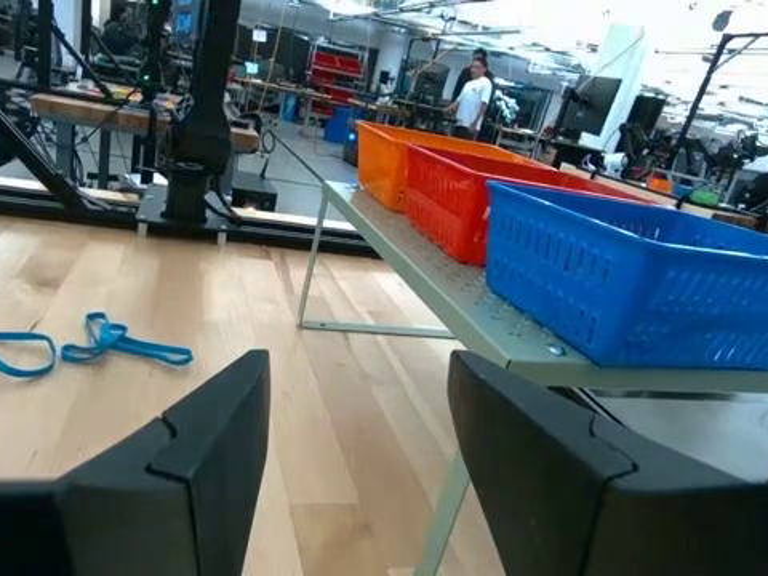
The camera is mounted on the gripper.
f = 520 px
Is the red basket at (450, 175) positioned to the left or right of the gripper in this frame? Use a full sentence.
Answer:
In the photo, the red basket at (450, 175) is found to the right of the gripper.
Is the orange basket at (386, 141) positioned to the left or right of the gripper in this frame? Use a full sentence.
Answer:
In the photo, the orange basket at (386, 141) is found to the right of the gripper.
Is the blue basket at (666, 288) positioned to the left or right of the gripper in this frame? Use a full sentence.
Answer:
In the photo, the blue basket at (666, 288) is found to the right of the gripper.
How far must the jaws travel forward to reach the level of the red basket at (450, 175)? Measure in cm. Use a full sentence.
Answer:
Along where the gripper points, the separation between its tips and the red basket at (450, 175) is 23.9 cm.
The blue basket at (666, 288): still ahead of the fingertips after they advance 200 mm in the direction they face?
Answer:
no
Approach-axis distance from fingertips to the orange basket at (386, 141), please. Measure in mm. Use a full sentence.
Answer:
The forward offset of the orange basket at (386, 141) from the gripper's fingertips along the gripper's pointing direction is 341 mm.
